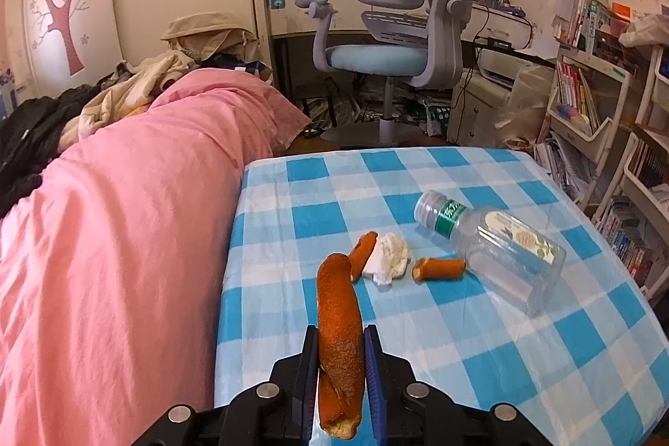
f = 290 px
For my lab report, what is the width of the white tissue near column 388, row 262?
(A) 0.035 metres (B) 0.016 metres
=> (A) 0.035 metres
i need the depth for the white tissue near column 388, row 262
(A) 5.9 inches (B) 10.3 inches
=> (B) 10.3 inches
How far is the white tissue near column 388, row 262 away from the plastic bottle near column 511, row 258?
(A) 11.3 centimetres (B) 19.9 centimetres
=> (A) 11.3 centimetres
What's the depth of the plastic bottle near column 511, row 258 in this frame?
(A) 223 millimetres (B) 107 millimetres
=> (A) 223 millimetres
